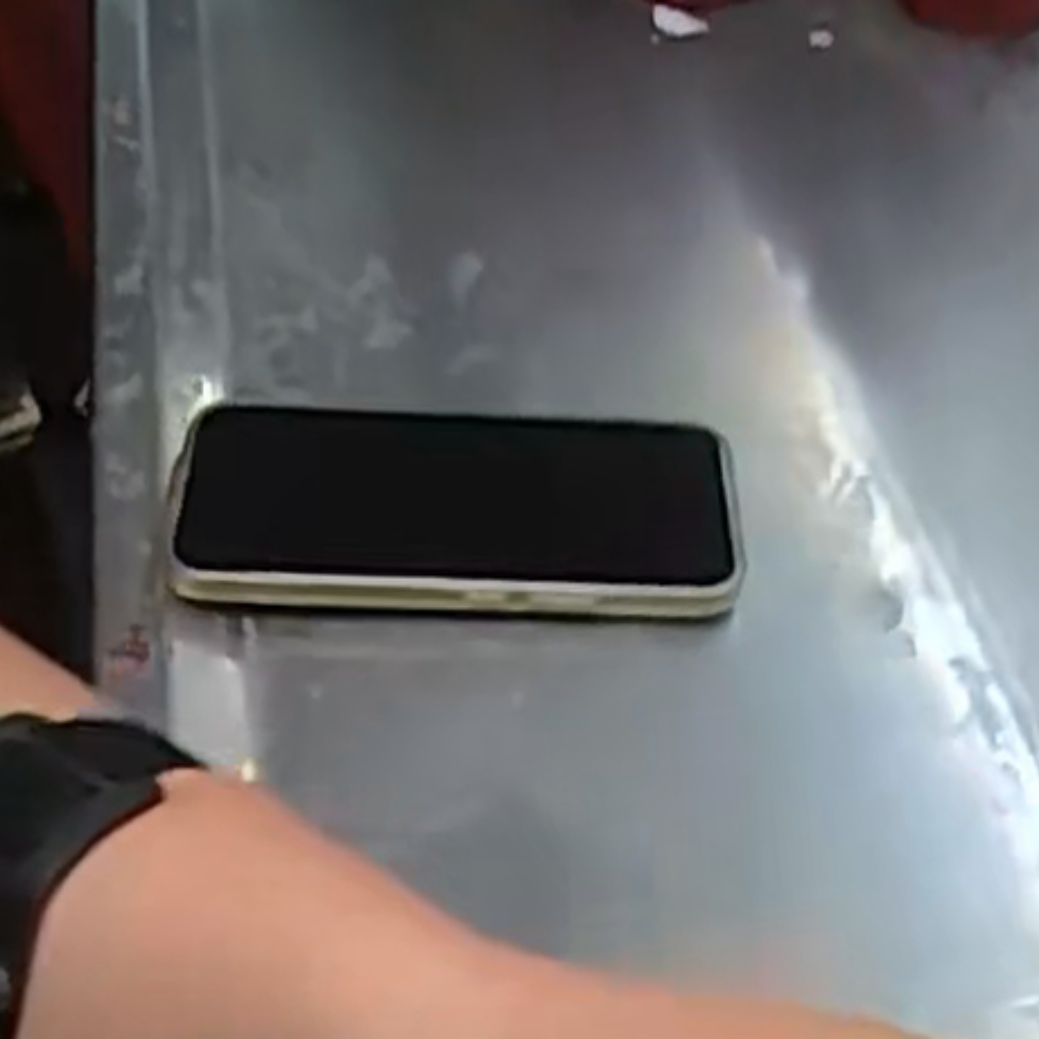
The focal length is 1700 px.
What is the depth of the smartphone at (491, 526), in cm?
48.6
